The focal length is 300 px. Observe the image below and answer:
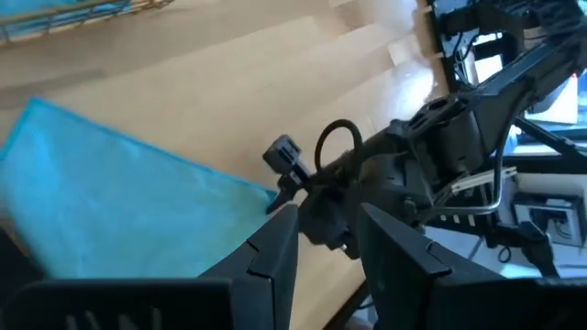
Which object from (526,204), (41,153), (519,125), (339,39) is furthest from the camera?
(526,204)

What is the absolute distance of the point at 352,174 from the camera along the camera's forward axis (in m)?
0.33

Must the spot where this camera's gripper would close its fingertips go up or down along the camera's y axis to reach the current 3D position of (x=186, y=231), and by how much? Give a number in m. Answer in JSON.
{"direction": "down", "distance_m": 0.058}

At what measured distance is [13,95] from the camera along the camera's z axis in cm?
26.9

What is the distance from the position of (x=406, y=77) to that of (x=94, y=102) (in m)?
0.56

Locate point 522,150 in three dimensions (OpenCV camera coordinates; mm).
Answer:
(535, -40, 695)

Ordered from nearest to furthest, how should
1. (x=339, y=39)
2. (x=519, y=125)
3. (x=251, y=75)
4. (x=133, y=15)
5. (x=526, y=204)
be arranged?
(x=133, y=15)
(x=251, y=75)
(x=339, y=39)
(x=519, y=125)
(x=526, y=204)

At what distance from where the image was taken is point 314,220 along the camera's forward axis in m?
0.32

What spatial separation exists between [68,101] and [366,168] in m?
0.30

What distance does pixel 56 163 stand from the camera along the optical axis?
0.28m

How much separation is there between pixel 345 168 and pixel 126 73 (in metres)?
0.26

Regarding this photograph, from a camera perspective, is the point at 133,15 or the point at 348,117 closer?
the point at 133,15

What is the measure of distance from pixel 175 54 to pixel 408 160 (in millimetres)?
290

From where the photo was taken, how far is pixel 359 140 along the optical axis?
1.124ft

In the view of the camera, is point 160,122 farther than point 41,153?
Yes

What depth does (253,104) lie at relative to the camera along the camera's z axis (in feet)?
1.36

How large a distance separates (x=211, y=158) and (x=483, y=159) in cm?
31.1

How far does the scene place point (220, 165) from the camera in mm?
389

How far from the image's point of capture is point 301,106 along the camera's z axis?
46.4cm

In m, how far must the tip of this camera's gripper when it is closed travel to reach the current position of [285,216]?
0.02

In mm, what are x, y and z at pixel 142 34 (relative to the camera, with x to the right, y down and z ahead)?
(-172, -149, 330)

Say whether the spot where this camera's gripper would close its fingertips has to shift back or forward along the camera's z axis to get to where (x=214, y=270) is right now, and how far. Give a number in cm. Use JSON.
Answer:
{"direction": "back", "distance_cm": 4.8}

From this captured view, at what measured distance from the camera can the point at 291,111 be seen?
0.45 metres

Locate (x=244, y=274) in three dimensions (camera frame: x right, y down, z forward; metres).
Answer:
(-0.010, 0.021, 0.058)

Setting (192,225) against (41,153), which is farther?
(192,225)

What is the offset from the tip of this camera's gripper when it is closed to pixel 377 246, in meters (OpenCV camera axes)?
(0.010, 0.000, -0.036)

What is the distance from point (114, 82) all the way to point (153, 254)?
0.19 meters
